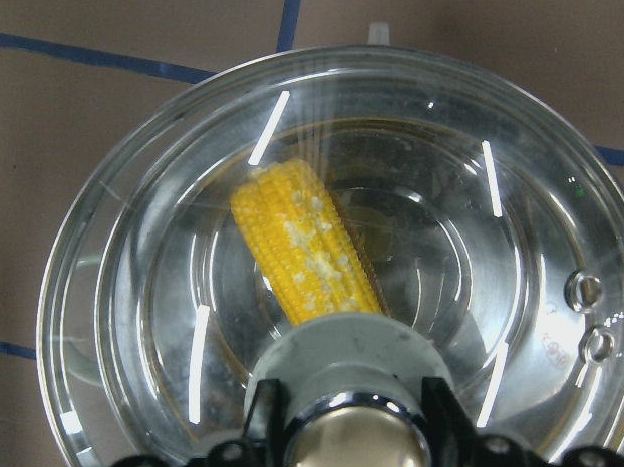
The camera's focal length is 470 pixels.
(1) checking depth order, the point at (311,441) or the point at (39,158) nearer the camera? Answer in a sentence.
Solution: Depth-wise, of the point at (311,441) and the point at (39,158), the nearer is the point at (311,441).
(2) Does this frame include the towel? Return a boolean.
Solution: false
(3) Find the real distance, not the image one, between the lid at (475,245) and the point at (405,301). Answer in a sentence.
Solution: The Euclidean distance from the lid at (475,245) to the point at (405,301) measures 6 cm.
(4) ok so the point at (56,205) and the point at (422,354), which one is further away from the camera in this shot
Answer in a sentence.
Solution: Of the point at (56,205) and the point at (422,354), the more distant from the viewpoint is the point at (56,205).
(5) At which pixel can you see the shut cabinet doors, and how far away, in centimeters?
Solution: I don't see the shut cabinet doors anywhere in the frame.
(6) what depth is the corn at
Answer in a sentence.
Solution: From the viewpoint of this photo, the corn is 23 cm away.
